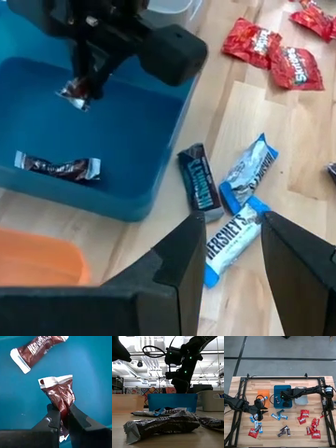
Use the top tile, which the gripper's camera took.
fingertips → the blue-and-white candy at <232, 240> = 168 millimetres
